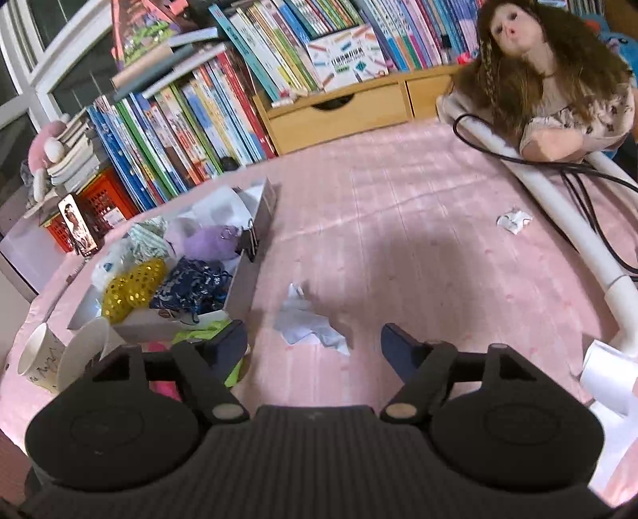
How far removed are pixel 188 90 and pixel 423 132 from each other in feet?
1.48

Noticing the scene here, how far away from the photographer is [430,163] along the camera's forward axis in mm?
338

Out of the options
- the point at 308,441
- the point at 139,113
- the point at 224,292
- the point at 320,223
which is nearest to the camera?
the point at 308,441

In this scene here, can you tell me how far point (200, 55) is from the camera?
41.9 centimetres

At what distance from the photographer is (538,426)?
0.137ft

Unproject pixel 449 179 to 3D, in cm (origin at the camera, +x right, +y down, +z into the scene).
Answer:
(15.0, -8.5, 30.2)

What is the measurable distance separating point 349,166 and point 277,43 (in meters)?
0.29

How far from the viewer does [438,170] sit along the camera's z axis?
0.32 meters

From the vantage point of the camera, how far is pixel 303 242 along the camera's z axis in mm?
312

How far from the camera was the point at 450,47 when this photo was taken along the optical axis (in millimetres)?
379

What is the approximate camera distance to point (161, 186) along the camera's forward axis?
0.59 meters

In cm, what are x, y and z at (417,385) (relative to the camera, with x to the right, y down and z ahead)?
(2.6, 3.3, 6.7)

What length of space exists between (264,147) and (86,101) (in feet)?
2.55

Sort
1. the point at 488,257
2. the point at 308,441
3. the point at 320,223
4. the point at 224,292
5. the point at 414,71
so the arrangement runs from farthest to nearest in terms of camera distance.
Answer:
1. the point at 414,71
2. the point at 320,223
3. the point at 224,292
4. the point at 488,257
5. the point at 308,441

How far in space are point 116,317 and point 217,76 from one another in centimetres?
44.4

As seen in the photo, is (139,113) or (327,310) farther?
(139,113)

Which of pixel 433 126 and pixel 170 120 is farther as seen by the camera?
pixel 170 120

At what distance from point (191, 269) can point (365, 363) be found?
0.638 ft

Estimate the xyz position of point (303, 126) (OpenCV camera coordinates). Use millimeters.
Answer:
(-21, -220, 477)

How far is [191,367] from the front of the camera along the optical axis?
72mm

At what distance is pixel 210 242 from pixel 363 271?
0.516 feet

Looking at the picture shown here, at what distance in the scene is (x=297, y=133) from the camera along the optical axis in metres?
0.49
